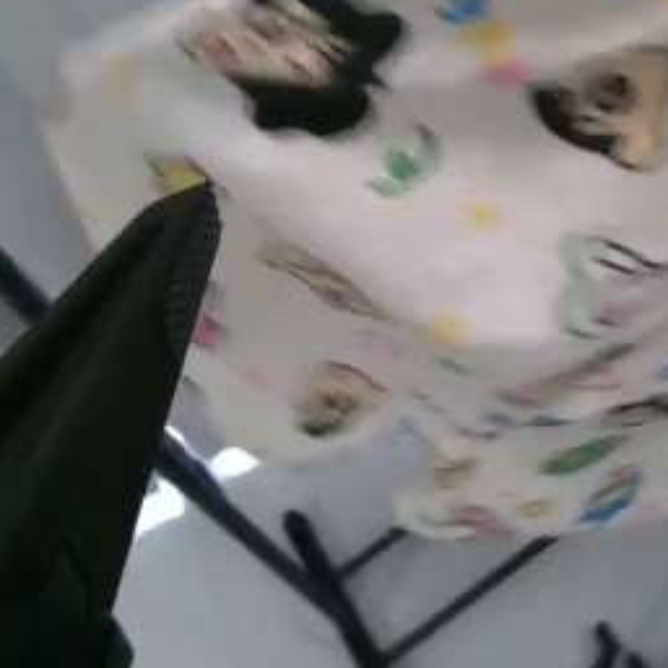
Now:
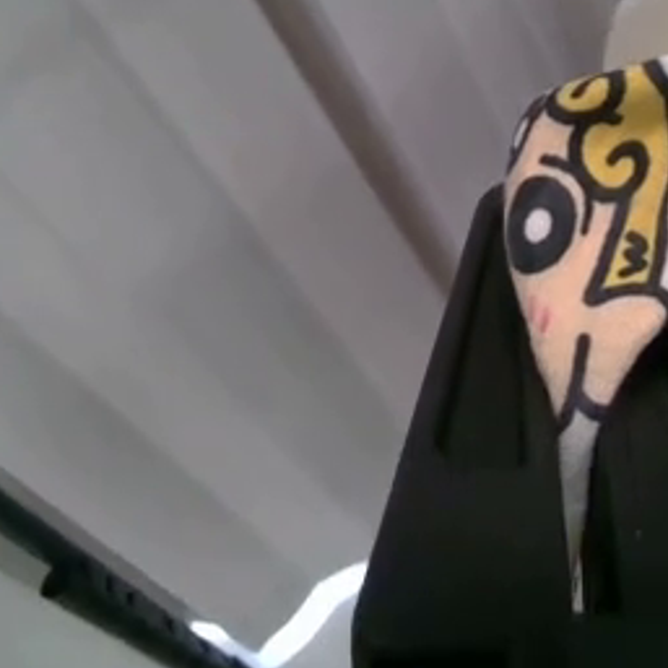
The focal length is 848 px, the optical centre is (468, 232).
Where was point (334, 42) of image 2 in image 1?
out of view
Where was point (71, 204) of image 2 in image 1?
[111, 9]
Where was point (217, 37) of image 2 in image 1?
out of view
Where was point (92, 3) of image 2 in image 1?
out of view
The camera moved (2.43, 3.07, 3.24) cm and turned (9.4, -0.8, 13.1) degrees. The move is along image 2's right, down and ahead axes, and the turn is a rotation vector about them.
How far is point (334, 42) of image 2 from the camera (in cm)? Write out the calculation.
Same point in image 1: out of view, so can't triangulate
Estimated depth ≈ 100.0 cm
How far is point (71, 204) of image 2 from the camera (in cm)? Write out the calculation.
Same point in image 1: (111, 9)
Lens distortion: small
Corrected for the turn = (111, 9) rotated by (-9.4, 0.8, -13.1) degrees = (108, 235)
Shift in x = 108 − 71 = 37 px
Pixels from centre = 108 − 468 = -360 px
Depth = (focal length × move right − pixels from centre × move ahead) / shift = (848 × 2.43 − (-360) × 3.24) / 37 = (2060.64 − (-1166.4)) / 37 = 3227.04 / 37 = 87.2 cm
